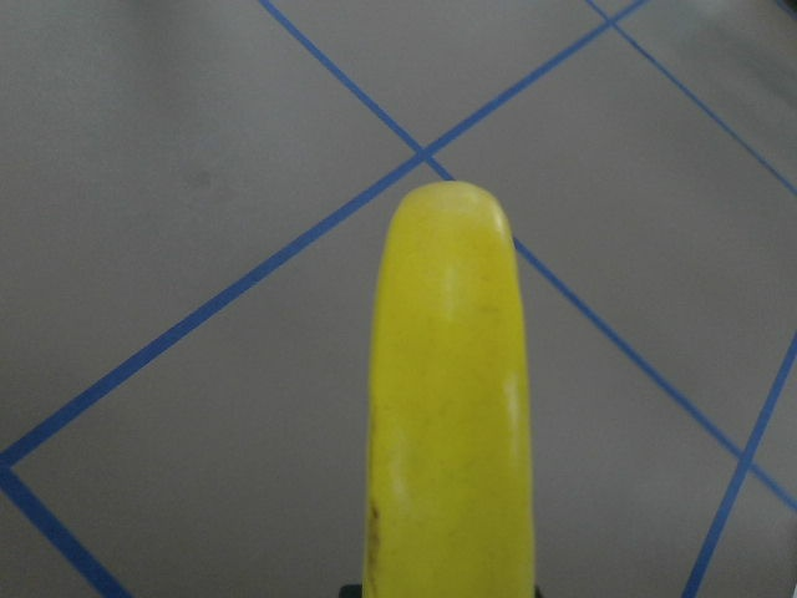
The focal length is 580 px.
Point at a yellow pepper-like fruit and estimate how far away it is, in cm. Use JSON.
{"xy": [450, 535], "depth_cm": 12.2}
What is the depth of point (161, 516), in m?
0.343
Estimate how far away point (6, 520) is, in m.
0.317
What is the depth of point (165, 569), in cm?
33.3
